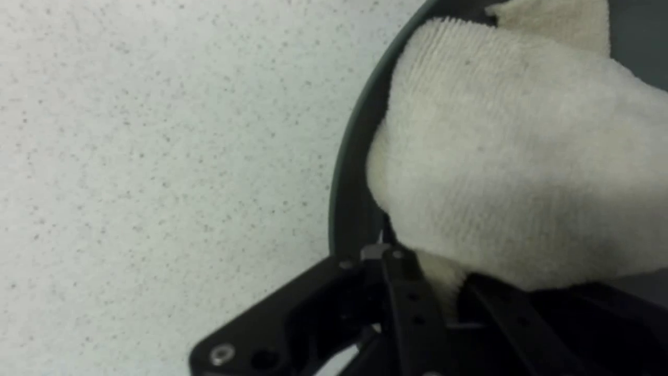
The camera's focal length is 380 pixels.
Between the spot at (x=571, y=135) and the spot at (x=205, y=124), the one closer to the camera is the spot at (x=571, y=135).
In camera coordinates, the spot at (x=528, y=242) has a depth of 114 millimetres.
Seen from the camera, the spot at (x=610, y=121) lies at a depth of 116 millimetres.
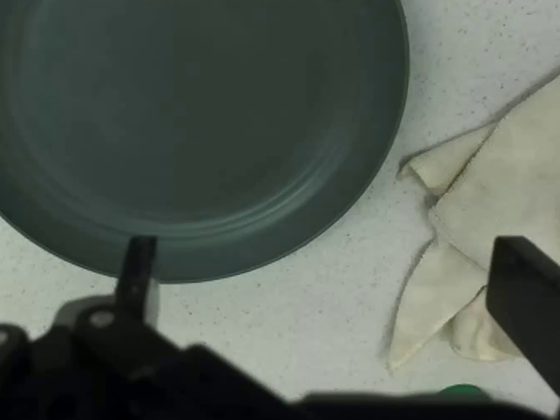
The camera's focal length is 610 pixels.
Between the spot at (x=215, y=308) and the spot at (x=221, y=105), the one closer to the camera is the spot at (x=221, y=105).
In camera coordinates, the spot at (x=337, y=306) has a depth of 474 millimetres.
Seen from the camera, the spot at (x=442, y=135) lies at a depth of 406 millimetres.
